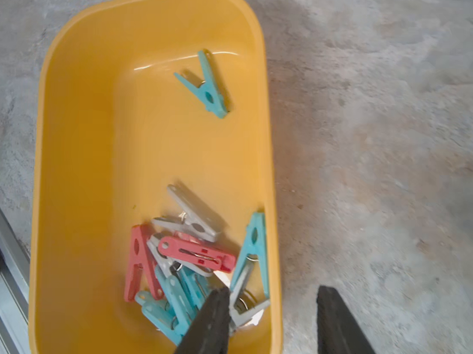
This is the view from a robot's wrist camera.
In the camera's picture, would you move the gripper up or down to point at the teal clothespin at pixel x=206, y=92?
Up
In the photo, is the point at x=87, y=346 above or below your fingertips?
Below
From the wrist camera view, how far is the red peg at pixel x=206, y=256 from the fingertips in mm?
Roughly 130 millimeters
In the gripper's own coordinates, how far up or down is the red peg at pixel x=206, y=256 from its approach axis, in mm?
80 millimeters down
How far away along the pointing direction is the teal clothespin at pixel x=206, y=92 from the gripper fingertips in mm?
Roughly 163 millimeters
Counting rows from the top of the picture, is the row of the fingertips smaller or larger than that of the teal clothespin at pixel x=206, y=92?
Larger
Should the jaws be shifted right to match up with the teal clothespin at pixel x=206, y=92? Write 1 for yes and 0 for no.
0
